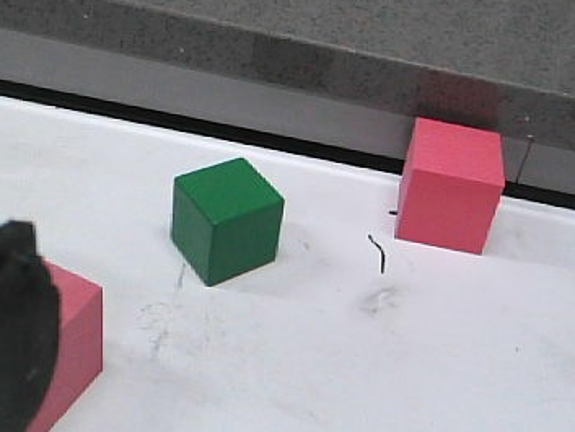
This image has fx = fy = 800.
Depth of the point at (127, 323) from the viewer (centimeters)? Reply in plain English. The point at (127, 323) is at a depth of 45.8 centimeters.
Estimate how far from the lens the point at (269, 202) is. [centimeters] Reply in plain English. Seen from the camera, the point at (269, 202) lies at a depth of 47.0 centimeters.
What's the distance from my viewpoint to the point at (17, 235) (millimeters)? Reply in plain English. Along the camera's viewing axis, the point at (17, 235) is 90 millimeters out.
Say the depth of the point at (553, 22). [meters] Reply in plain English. The point at (553, 22) has a depth from the camera of 0.604 meters.
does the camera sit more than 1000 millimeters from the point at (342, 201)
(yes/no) No.
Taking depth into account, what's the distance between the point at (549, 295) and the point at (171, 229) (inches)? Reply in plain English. As the crow flies, the point at (549, 295) to the point at (171, 229) is 9.5 inches.
